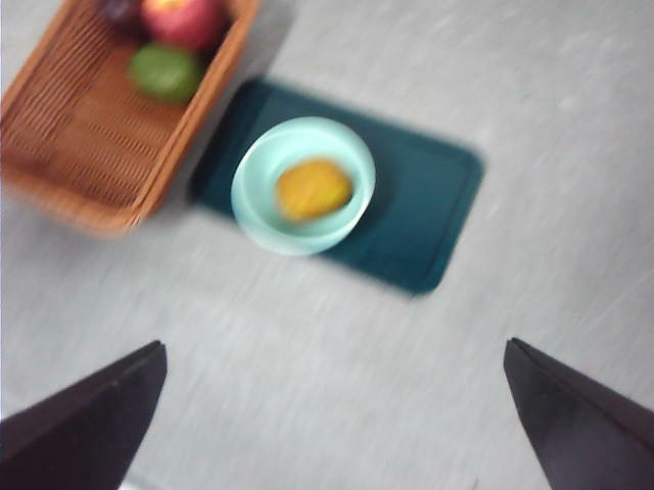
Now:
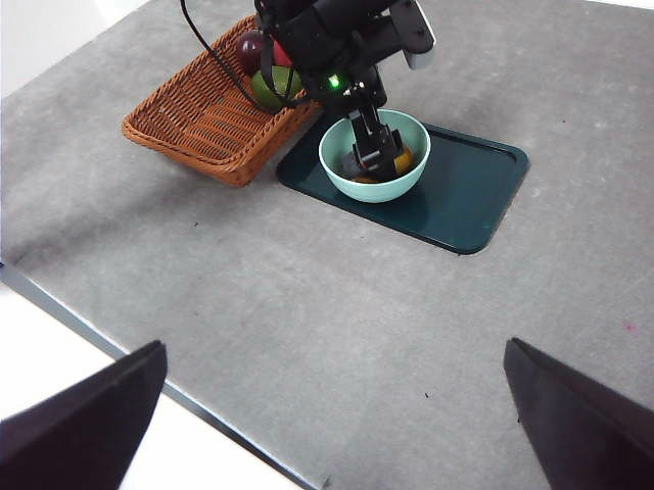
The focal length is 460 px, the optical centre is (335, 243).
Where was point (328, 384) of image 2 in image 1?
[284, 468]
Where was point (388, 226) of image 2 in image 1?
[330, 266]
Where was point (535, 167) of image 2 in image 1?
[492, 173]
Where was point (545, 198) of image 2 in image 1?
[502, 216]
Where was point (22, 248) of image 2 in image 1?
out of view
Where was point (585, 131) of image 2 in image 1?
[550, 112]
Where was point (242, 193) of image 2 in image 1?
[154, 225]
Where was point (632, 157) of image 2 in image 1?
[600, 151]
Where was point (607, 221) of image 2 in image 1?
[567, 243]
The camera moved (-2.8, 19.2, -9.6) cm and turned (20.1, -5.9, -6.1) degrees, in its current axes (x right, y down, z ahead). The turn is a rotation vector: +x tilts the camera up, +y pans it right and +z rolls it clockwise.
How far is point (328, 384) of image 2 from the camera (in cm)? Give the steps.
Match in image 1: (284, 468)
Lens distortion: small
Corrected for the turn = (284, 468) rotated by (-20.1, 5.9, 6.1) degrees = (284, 710)
Shift in y = 710 - 384 = 326 px
Pixels from centre = 710 - 243 = 467 px
Depth = (focal length × move down - pixels from centre × move ahead) / shift = (460 × 19.2 - 467 × (-9.6)) / 326 = (8832 - (-4483.2)) / 326 = 13315.2 / 326 = 40.8 cm
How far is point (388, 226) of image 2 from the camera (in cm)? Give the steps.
Match in image 1: (330, 266)
Lens distortion: small
Corrected for the turn = (330, 266) rotated by (-20.1, 5.9, 6.1) degrees = (368, 440)
Shift in y = 440 - 226 = 214 px
Pixels from centre = 440 - 243 = 197 px
Depth = (focal length × move down - pixels from centre × move ahead) / shift = (460 × 19.2 - 197 × (-9.6)) / 214 = (8832 - (-1891.2)) / 214 = 10723.2 / 214 = 50.1 cm
